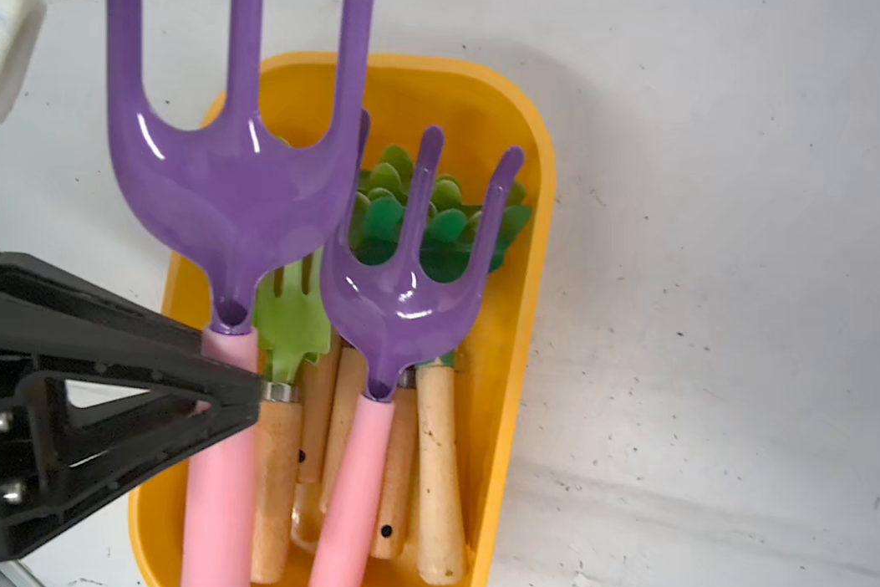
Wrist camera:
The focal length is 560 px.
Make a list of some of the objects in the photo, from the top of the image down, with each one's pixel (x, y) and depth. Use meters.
1. wooden handled garden tool: [391, 525], 0.272 m
2. wooden handled garden tool: [431, 527], 0.243 m

